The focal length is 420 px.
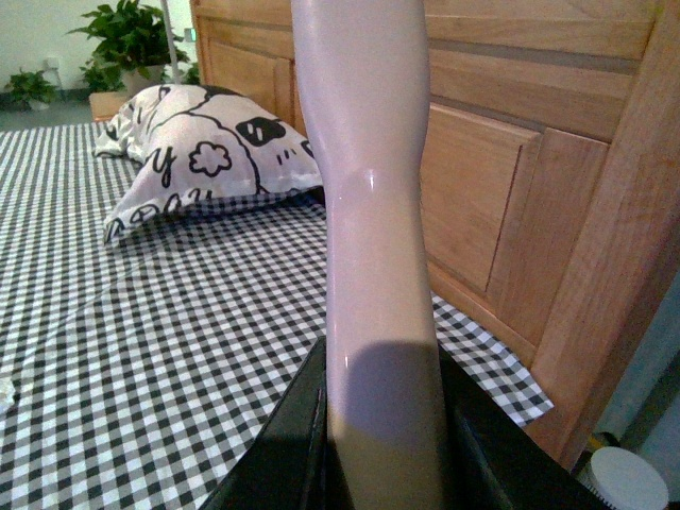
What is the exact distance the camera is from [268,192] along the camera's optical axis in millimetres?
756

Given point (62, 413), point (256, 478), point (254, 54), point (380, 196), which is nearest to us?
point (256, 478)

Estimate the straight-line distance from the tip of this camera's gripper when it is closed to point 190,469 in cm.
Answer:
32.4

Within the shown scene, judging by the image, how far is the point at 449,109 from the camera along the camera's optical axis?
19.84 inches

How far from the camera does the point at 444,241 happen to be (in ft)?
1.81

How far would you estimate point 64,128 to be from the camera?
127.4cm

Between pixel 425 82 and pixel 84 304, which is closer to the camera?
pixel 425 82

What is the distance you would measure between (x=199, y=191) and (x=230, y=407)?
40.4 cm

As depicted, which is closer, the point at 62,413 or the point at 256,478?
the point at 256,478

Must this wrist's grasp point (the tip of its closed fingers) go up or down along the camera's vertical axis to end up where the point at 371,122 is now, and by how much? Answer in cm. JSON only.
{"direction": "up", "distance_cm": 5.6}

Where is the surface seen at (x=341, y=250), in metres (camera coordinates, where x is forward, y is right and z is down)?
(0.093, 0.000, -0.002)

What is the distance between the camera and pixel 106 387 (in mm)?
426

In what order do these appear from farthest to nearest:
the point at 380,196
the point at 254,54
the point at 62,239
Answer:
1. the point at 254,54
2. the point at 62,239
3. the point at 380,196

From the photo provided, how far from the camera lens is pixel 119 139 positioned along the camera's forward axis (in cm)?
101.5

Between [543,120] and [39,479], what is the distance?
0.54 m

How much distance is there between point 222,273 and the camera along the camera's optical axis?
604 millimetres

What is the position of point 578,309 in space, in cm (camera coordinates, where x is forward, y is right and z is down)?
(39.0, 22.1, 4.6)

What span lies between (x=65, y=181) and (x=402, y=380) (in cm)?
106.8

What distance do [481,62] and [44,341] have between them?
22.87 inches

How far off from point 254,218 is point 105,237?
24.1cm

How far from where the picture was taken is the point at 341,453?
0.07m

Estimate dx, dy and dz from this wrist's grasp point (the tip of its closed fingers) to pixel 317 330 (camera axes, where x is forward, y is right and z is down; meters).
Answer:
(0.399, -0.035, 0.061)

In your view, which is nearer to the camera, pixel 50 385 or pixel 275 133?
pixel 50 385

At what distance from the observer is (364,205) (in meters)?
0.10

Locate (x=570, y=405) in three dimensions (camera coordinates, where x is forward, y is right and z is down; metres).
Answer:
(0.418, 0.229, 0.144)

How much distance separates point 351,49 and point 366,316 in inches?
2.82

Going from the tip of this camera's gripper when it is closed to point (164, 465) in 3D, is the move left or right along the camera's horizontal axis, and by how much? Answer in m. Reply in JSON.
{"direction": "left", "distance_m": 0.156}
